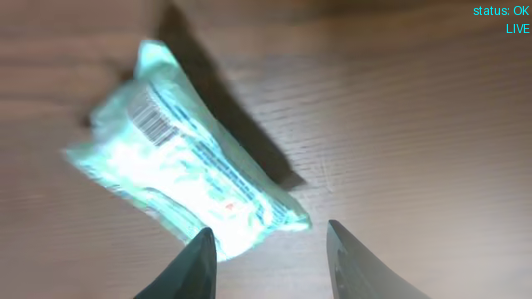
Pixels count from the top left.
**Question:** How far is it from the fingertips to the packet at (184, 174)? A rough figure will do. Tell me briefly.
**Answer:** Approximately 6cm.

